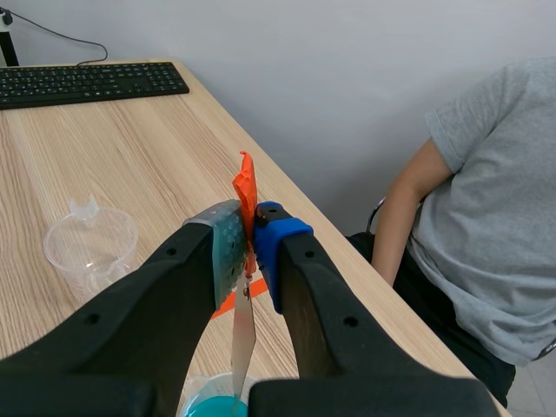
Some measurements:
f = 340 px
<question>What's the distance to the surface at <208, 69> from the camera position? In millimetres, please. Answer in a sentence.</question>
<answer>In this image, the depth of the surface at <208, 69> is roughly 859 millimetres.</answer>
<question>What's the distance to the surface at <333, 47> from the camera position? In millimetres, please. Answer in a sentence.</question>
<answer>In this image, the depth of the surface at <333, 47> is roughly 790 millimetres.</answer>
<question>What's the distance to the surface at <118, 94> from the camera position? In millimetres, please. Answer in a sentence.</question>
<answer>In this image, the depth of the surface at <118, 94> is roughly 685 millimetres.</answer>
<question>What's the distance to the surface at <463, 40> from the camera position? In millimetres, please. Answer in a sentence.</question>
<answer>In this image, the depth of the surface at <463, 40> is roughly 743 millimetres.</answer>
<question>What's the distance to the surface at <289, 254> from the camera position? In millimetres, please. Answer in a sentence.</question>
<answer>In this image, the depth of the surface at <289, 254> is roughly 91 millimetres.</answer>
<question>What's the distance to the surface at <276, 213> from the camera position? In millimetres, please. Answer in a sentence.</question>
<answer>In this image, the depth of the surface at <276, 213> is roughly 116 millimetres.</answer>
